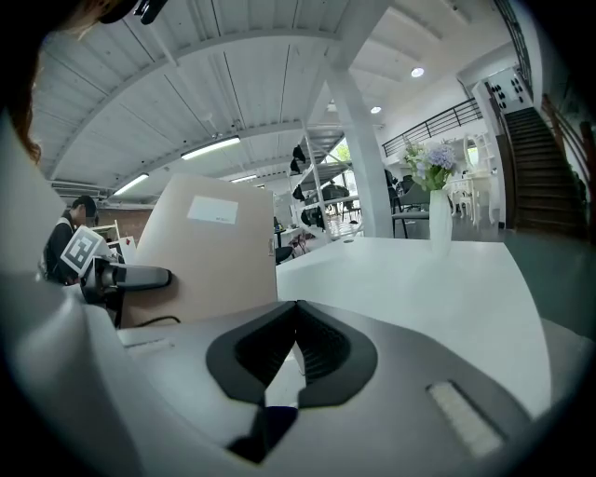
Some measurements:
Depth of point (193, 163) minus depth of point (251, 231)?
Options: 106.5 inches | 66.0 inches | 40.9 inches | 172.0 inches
106.5 inches

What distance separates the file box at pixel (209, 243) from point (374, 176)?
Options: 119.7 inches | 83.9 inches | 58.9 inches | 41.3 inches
58.9 inches

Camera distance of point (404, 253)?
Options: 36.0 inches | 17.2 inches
17.2 inches

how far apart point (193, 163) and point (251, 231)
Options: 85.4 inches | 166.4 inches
166.4 inches

